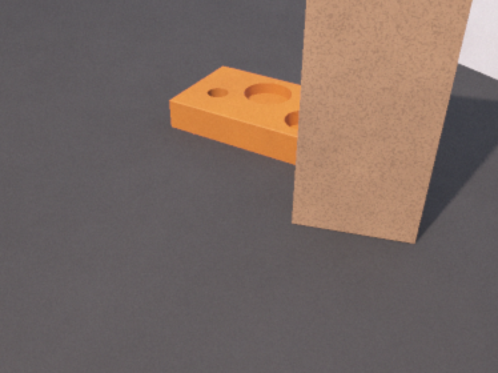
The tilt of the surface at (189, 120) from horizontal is 90 deg.
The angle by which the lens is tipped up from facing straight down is 53 deg.
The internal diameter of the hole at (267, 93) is 0.026 meters.
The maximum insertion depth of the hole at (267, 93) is 0.006 meters.
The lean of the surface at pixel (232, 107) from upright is 90 deg.
